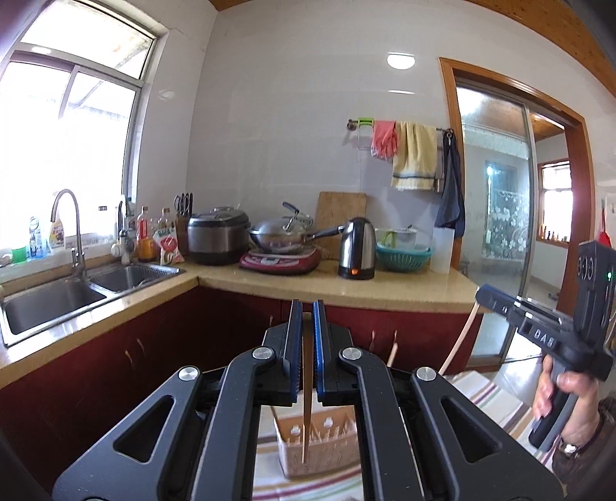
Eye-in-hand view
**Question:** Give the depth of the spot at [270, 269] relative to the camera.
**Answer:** 36.2 inches

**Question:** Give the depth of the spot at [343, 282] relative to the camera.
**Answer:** 34.0 inches

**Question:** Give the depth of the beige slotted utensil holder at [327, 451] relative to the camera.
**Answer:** 10.4 inches

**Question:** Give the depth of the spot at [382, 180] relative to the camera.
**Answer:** 47.5 inches

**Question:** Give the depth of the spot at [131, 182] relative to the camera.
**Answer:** 42.2 inches

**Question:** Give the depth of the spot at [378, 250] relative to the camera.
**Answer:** 40.0 inches

